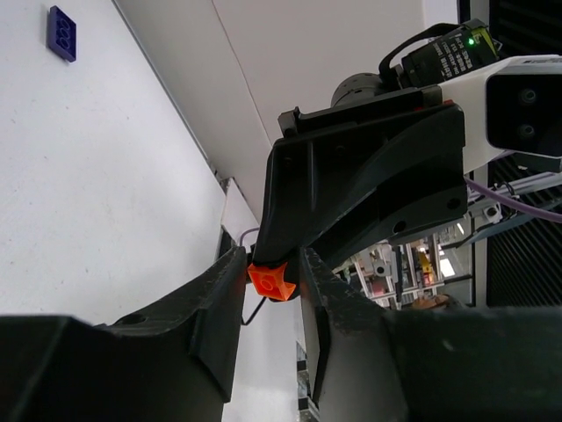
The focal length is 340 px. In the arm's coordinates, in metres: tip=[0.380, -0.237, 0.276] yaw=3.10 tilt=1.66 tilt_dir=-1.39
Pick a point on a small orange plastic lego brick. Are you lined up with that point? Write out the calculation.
Small orange plastic lego brick: at (270, 285)
Going straight down, the gripper lands at: (270, 253)
Offset right in the image ~ 0.009 m
Offset up in the image ~ -0.010 m
Image right, in the arm's axes = (cos(yaw), sin(yaw)) = (cos(3.10), sin(3.10)) = (-0.999, 0.042)
Image up, in the arm's axes = (-sin(yaw), cos(yaw)) = (-0.042, -0.999)
Move = offset right * image right + offset up * image up = 0.009 * (-0.999, 0.042) + (-0.010) * (-0.042, -0.999) = (-0.009, 0.010) m
Goal = tip + move = (0.380, -0.237) + (-0.009, 0.010) = (0.371, -0.227) m
Distance to move = sqrt((-0.009)**2 + 0.010**2) = 0.013 m
Lined up (within 0.02 m)? 0.013 < 0.02, so yes
